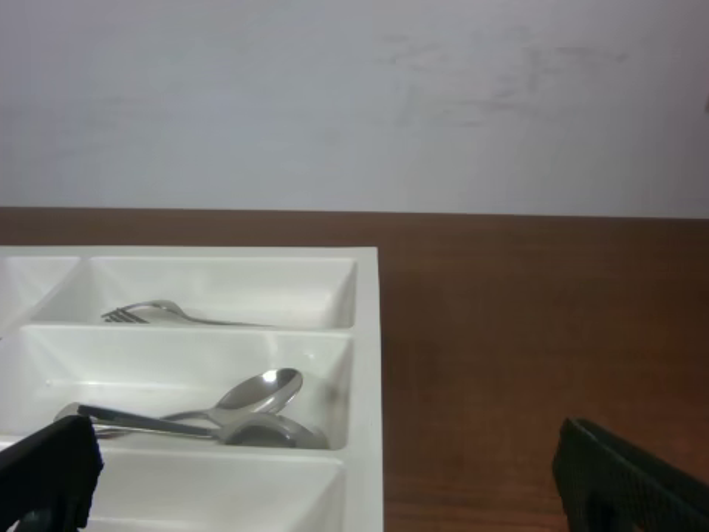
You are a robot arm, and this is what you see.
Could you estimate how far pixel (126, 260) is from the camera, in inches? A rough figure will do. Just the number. 16
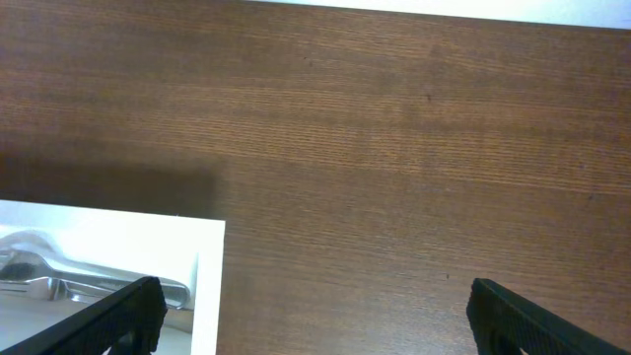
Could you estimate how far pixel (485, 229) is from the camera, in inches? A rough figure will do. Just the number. 11
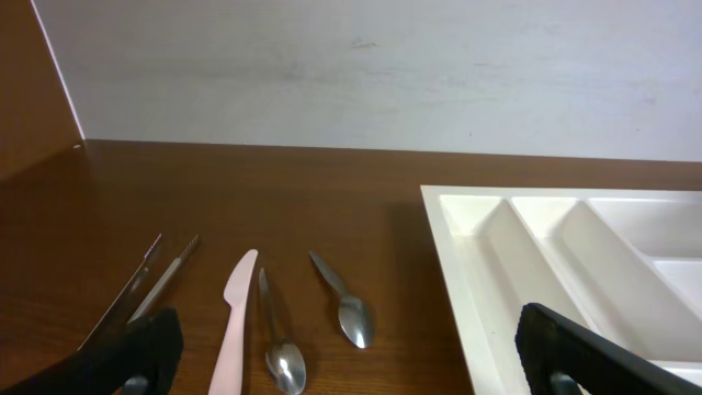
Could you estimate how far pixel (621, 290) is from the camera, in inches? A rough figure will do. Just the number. 12
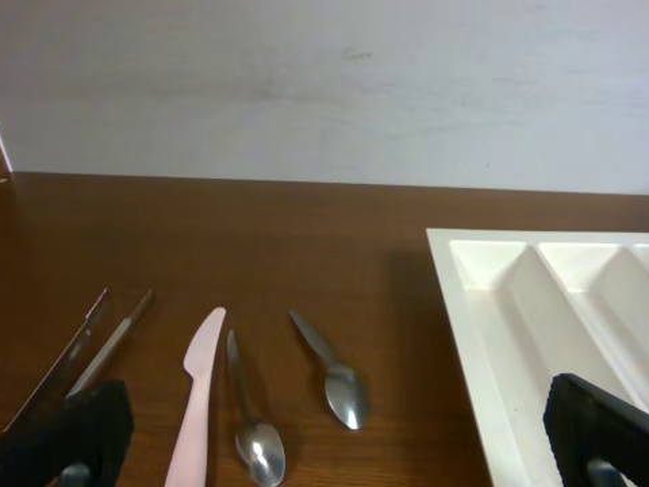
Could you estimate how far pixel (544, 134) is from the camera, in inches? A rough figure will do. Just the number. 22
